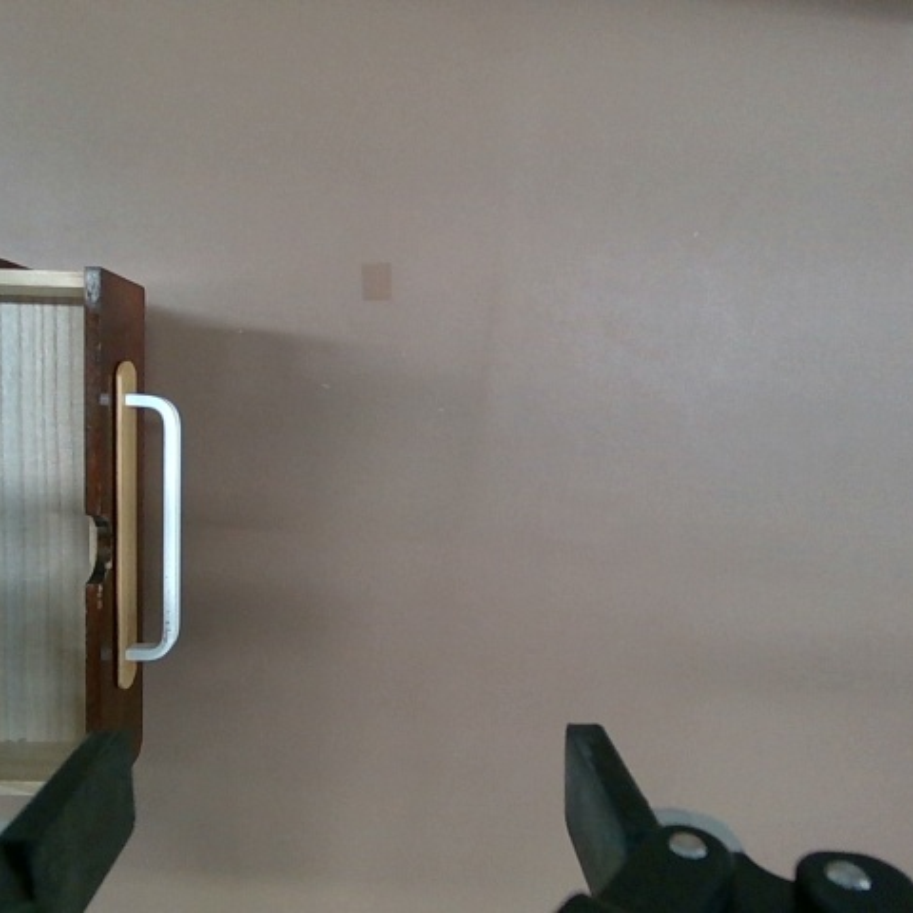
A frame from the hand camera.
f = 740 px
Is the white handle at (145, 651) positioned to the left or right of the gripper in this frame? left
what's the forward distance to the white handle at (145, 651) from the fingertips along the tool axis ~11.7 inches
